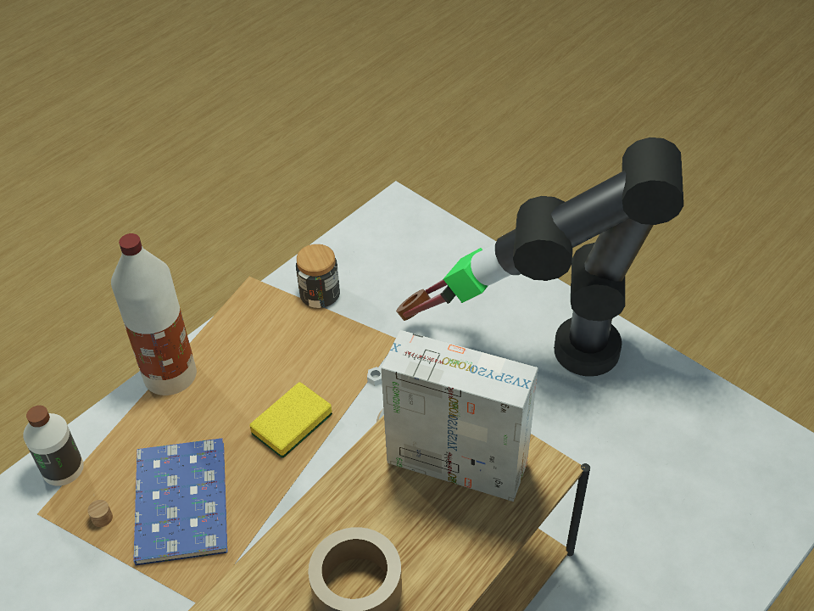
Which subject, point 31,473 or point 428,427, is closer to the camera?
point 428,427

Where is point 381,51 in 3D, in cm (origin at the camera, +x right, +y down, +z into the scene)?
(-9.3, -93.9, 394.8)

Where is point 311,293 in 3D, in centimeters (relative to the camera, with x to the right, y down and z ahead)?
(-16.3, -2.1, 182.3)

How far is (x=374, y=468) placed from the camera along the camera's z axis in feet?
4.515

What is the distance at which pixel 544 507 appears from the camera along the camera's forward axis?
1333 mm

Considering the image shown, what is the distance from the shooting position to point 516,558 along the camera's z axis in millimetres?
1522

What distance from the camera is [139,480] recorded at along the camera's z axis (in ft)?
5.297

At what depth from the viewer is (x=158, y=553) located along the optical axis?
5.027 feet

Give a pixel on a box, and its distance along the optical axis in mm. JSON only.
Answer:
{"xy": [458, 413], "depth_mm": 1243}

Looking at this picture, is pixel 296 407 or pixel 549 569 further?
pixel 296 407

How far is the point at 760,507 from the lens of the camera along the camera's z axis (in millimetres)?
1579

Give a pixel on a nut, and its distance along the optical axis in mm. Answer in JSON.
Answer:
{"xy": [373, 372], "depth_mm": 1750}

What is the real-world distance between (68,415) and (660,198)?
194.9 centimetres

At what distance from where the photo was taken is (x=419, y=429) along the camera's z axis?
1.298 meters

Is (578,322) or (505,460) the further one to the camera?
(578,322)

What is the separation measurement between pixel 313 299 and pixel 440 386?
0.656 m

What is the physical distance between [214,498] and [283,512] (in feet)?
0.344

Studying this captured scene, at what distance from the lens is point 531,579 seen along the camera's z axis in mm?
1500

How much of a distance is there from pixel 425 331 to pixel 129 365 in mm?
1424
